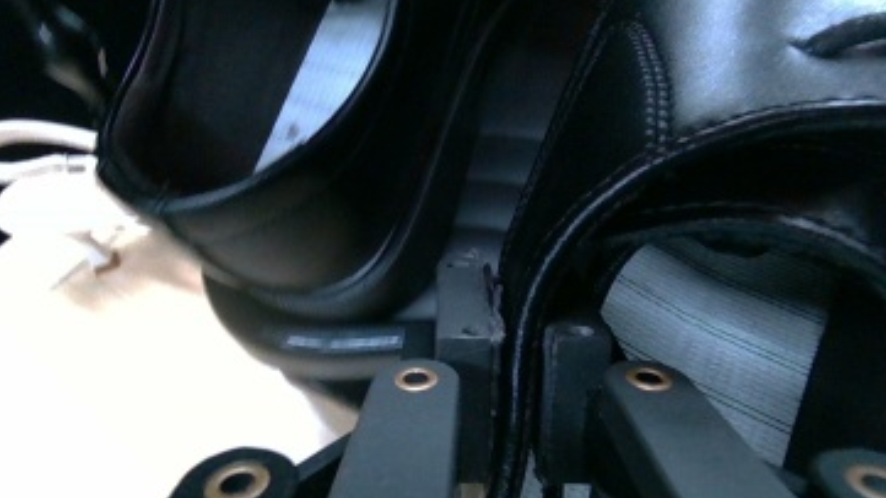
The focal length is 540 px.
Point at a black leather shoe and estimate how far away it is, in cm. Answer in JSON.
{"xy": [312, 222], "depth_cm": 14.1}
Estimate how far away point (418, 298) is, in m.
0.195
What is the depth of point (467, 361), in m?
0.080
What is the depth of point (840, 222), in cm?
7.6
